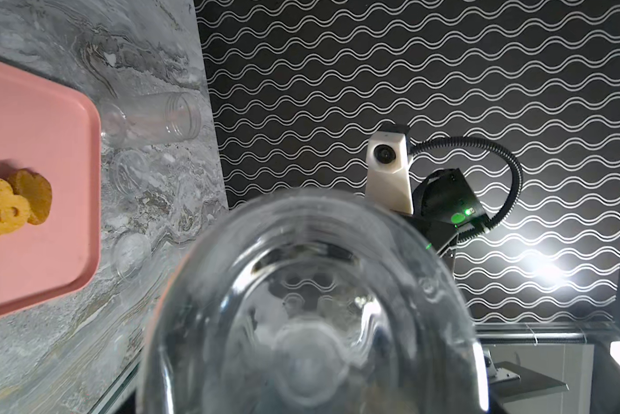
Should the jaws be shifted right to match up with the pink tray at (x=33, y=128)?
No

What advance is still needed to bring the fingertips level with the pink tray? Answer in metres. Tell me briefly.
0.241 metres in the pointing direction.

